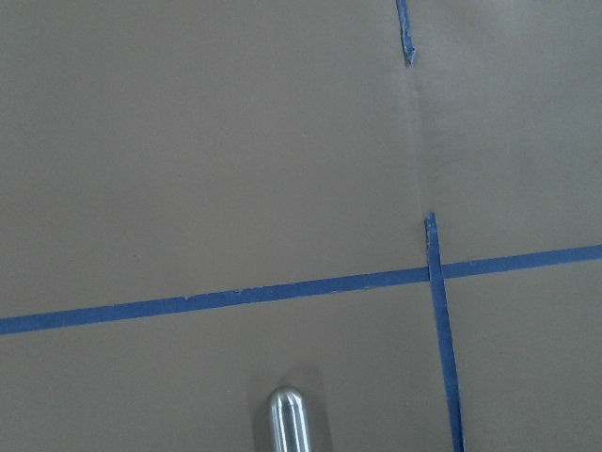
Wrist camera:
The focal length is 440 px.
- Could you check if point <440, 279> is closer to the camera than 23 inches?
= Yes
- Please tell me the depth of point <205, 201> as seen from the camera. [inches]
= 11
- Looking at this photo, what's the depth of point <255, 326>, in inches?
= 11
- How much is the distance from point <205, 201> to point <440, 279>, in inches?
= 7
